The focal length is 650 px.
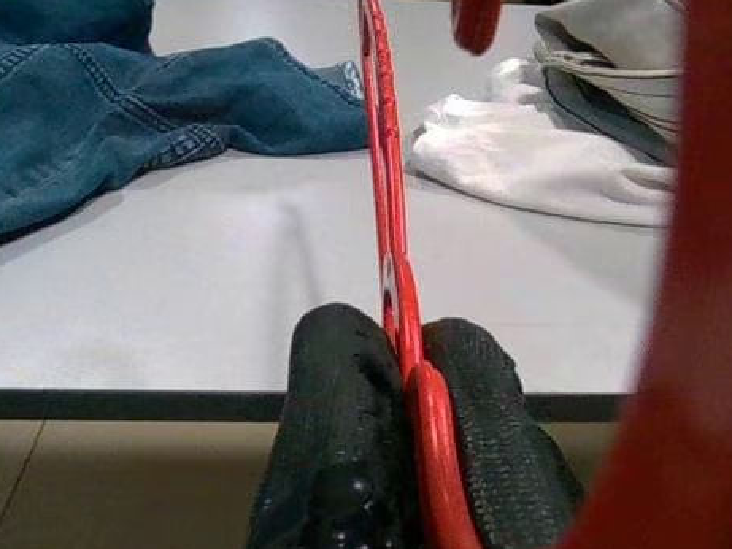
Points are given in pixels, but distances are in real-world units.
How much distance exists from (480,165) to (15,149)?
252mm

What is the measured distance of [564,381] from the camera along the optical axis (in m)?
0.25

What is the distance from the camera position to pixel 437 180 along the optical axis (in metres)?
0.38

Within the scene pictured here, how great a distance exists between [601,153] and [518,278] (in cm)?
11.4

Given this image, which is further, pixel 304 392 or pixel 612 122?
pixel 612 122

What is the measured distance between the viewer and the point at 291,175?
1.235 feet

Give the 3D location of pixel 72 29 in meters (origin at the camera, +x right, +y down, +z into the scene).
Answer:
(-0.192, -0.161, 0.415)

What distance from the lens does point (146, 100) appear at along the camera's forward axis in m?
0.38

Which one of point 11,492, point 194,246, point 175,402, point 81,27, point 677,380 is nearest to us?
point 677,380

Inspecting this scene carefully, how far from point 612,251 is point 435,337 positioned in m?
0.28

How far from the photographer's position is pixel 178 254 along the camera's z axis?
0.979 feet

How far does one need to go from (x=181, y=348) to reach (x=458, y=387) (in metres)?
0.19

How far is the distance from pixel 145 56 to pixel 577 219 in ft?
0.95

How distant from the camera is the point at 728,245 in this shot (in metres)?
0.05

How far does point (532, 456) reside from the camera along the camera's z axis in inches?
2.47

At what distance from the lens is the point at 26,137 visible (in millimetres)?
334

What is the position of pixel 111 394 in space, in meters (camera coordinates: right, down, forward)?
(-0.091, 0.043, 0.225)

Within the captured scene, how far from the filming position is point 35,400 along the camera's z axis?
0.734ft

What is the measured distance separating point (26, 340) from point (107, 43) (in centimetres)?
27.2

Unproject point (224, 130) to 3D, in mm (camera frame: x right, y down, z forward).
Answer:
(-87, -89, 394)

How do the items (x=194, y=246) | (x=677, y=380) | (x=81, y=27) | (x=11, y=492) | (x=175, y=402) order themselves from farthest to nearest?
(x=11, y=492)
(x=81, y=27)
(x=194, y=246)
(x=175, y=402)
(x=677, y=380)

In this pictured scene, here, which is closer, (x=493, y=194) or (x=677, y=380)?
(x=677, y=380)

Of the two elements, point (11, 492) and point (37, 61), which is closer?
point (37, 61)
